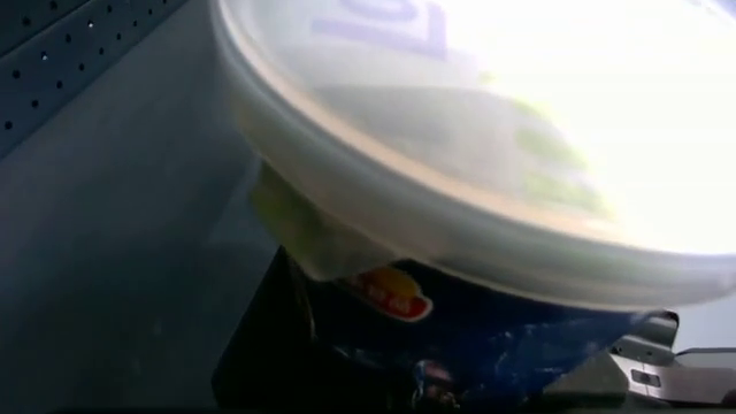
Does the spot at 155,37 appear deeper in the image than the spot at 124,155? Answer: Yes
is the spot at 117,314 nearer to camera compared to the spot at 60,38 Answer: Yes
Which object lies further away from the lens, the spot at 58,282 or the spot at 40,113? Answer: Of the two, the spot at 58,282 and the spot at 40,113, the farther is the spot at 40,113.
How much distance lies between the spot at 40,113 and the spot at 117,314, point to point? In mm, please. Answer: A string stretched from the spot at 40,113 to the spot at 117,314 would measure 178 millimeters.
Where along the depth axis is the spot at 106,107, counting from the camera? In mm, please. Answer: As far as I can tell, the spot at 106,107 is 289 millimeters from the camera.
